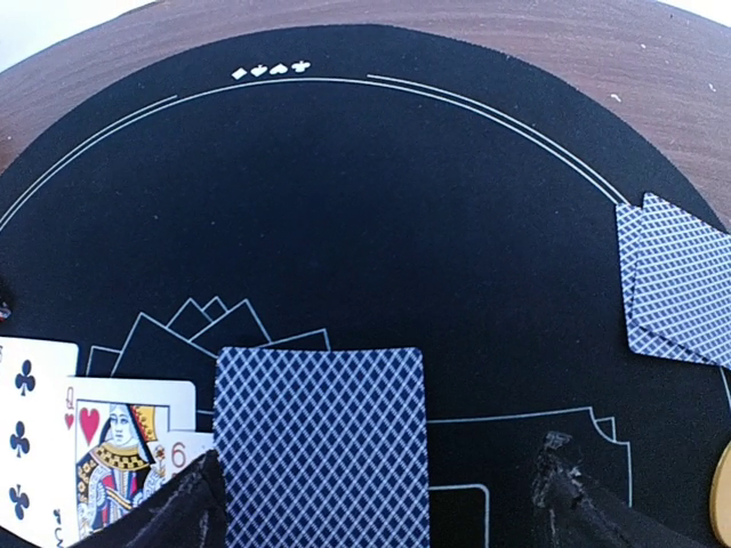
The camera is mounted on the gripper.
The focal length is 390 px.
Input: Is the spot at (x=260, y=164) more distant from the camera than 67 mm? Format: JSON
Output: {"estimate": true}
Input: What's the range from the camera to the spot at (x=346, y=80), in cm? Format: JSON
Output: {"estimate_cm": 16.6}
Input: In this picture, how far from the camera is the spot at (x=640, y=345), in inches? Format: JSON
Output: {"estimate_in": 4.3}
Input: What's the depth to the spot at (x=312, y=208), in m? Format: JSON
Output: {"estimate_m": 0.137}
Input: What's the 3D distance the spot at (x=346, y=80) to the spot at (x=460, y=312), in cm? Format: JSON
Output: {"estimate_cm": 11.9}
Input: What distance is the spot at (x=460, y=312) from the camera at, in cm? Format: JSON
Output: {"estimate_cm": 12.0}
